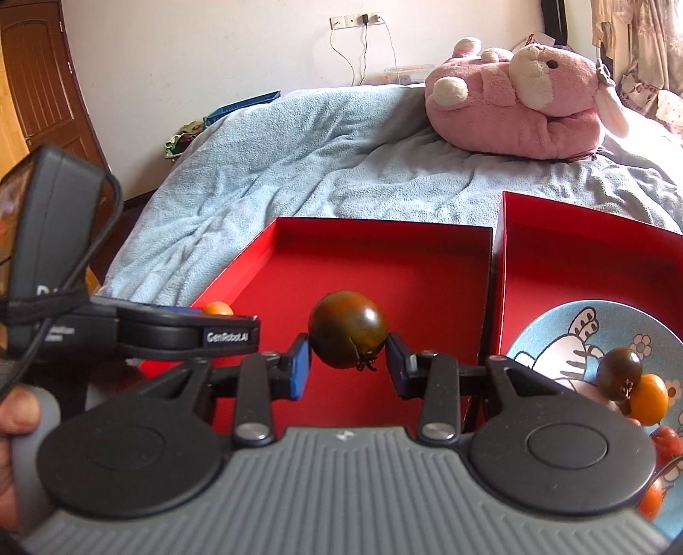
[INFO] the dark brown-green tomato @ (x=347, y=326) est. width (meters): 0.04
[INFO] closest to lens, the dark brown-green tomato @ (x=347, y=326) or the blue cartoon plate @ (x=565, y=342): dark brown-green tomato
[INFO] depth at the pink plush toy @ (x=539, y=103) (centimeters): 42
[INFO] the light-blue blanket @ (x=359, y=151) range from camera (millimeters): 569
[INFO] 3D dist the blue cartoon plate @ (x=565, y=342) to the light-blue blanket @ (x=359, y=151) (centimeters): 48
